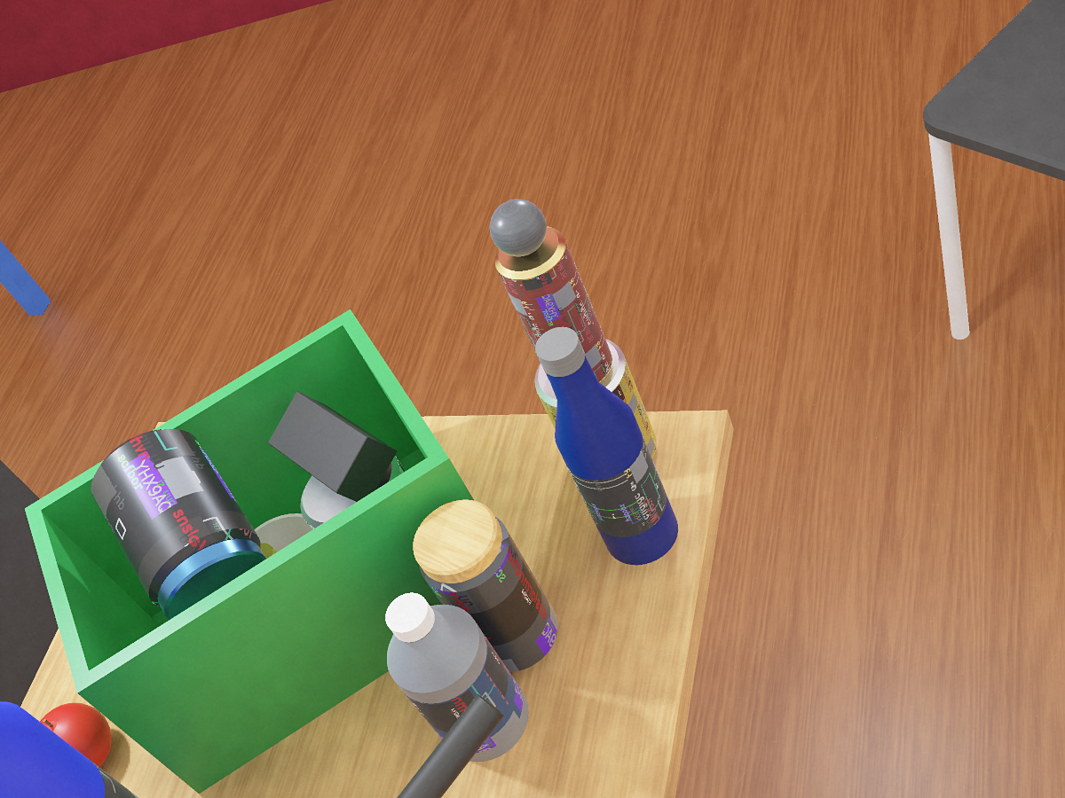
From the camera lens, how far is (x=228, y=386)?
104.8cm

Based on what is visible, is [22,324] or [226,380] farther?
[22,324]

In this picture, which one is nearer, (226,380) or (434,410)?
(434,410)

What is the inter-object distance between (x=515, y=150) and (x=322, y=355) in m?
1.836

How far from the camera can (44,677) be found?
3.747 ft

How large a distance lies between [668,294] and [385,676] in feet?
4.842

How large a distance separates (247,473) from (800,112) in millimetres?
1813

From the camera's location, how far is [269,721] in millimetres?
1004

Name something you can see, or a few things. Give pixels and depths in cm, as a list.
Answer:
- jar (174, 518): 92.7 cm

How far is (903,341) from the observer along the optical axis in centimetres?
216.2

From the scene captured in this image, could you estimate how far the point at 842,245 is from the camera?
234.4cm

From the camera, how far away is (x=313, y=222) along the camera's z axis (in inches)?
113.58

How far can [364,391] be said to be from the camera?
3.622 feet

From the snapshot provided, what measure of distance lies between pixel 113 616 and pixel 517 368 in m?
1.417

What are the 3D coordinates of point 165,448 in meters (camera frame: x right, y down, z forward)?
(-0.270, 0.036, 0.963)

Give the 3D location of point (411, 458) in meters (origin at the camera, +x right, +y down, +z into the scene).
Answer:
(-0.108, 0.053, 1.168)

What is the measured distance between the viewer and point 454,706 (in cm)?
89.5

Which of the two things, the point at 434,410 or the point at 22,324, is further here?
the point at 22,324
